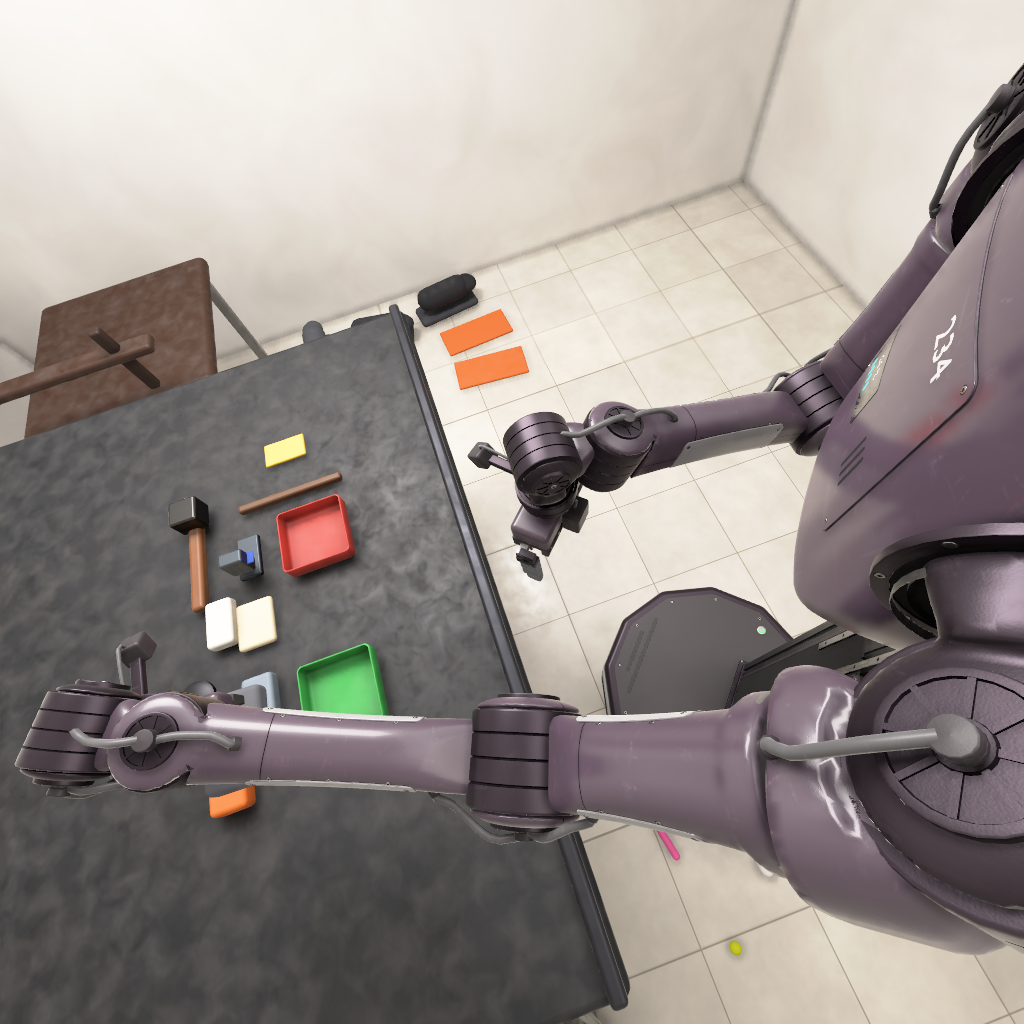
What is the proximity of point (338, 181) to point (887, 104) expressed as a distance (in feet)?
6.307

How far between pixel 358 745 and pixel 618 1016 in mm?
1395

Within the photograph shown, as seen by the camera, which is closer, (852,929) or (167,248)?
(852,929)

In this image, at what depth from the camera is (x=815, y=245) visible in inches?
85.77

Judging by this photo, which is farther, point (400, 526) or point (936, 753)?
point (400, 526)

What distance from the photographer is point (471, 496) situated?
189.2 centimetres

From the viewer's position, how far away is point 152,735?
0.369 m

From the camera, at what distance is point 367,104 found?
5.658ft

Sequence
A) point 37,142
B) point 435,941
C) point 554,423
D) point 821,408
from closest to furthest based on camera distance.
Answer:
point 554,423, point 821,408, point 435,941, point 37,142

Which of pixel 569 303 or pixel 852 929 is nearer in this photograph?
pixel 852 929

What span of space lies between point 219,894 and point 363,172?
7.148 ft

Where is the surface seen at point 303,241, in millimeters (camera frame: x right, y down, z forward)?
(-844, -1095, 2040)

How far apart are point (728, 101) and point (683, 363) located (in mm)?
1144

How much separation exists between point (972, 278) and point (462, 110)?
2111 millimetres

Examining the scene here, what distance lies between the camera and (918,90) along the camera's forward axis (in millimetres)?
1579

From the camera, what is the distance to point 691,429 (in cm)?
51.7

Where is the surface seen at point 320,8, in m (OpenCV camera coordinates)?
(-0.566, -1.489, 1.491)

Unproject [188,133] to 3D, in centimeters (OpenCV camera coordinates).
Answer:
(-105.0, -122.9, 163.7)

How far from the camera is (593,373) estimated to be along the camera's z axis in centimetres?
207.0

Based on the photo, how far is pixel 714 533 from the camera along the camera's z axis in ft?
5.633

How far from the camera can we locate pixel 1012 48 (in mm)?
1328

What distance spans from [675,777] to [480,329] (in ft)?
7.200

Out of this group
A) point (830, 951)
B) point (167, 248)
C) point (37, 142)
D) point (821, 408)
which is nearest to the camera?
point (821, 408)
